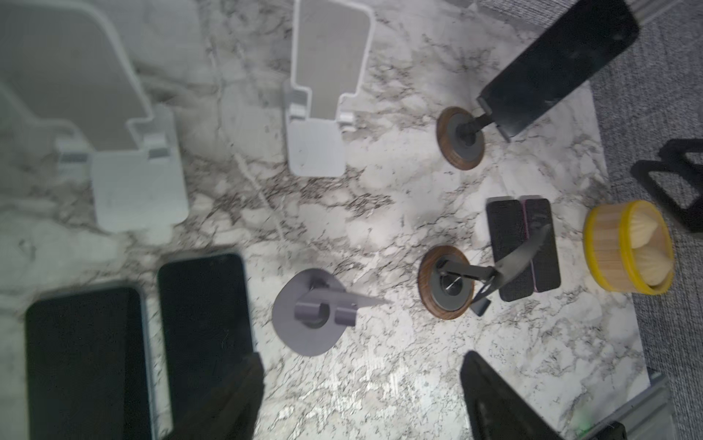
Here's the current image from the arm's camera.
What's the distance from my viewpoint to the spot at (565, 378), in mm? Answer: About 405 millimetres
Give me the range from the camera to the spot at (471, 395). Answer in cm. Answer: About 8.3 centimetres
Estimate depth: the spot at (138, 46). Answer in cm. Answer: About 23.4 centimetres
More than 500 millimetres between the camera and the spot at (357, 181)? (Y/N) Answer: N
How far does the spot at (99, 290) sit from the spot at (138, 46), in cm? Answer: About 21.2 centimetres
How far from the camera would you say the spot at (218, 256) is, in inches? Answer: About 9.1 inches
